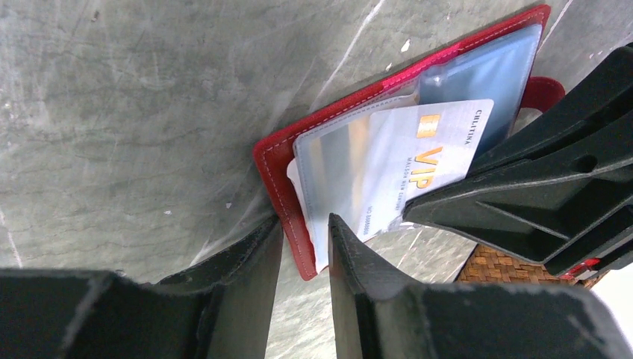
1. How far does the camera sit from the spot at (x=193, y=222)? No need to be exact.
About 13 centimeters.
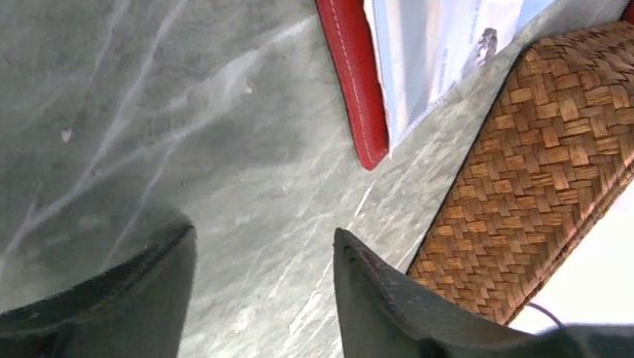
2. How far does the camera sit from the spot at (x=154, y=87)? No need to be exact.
About 11 centimeters.
